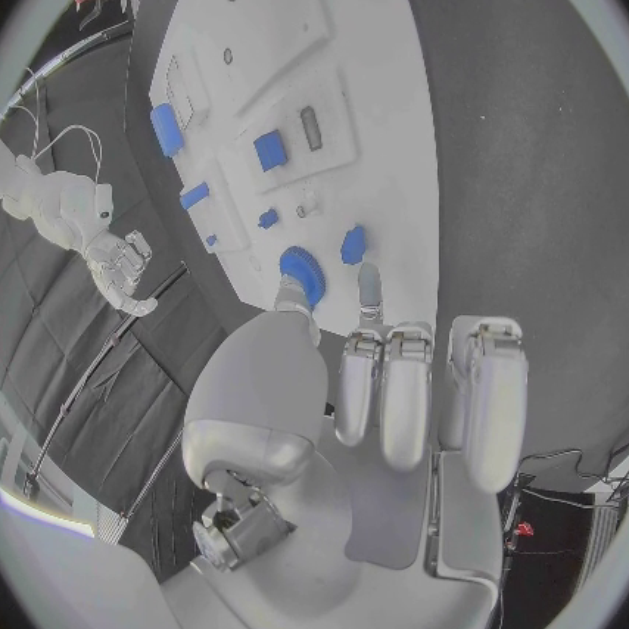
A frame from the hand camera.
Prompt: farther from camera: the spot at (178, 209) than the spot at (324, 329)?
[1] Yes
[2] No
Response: 1

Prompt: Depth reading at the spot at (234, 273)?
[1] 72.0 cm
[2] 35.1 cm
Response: 2

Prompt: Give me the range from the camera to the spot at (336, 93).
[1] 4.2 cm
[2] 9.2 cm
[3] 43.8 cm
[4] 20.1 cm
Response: 2

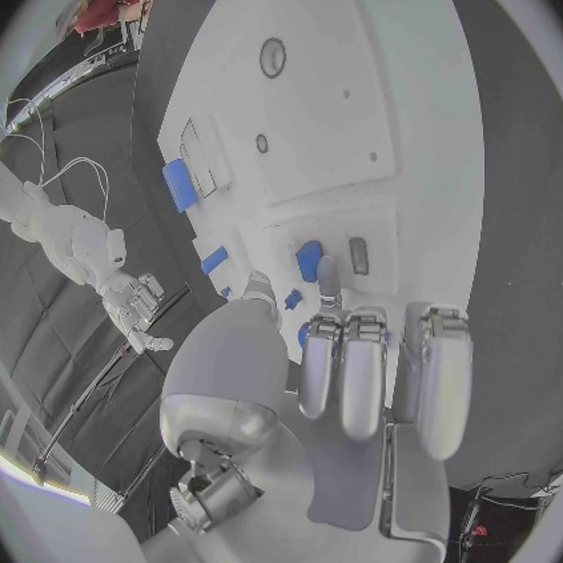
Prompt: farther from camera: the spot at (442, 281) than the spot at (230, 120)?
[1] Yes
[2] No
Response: 2

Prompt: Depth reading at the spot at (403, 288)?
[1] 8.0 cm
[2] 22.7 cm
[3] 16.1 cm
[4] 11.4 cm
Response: 4

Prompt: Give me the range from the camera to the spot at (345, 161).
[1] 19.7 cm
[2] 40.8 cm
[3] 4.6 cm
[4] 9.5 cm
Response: 4

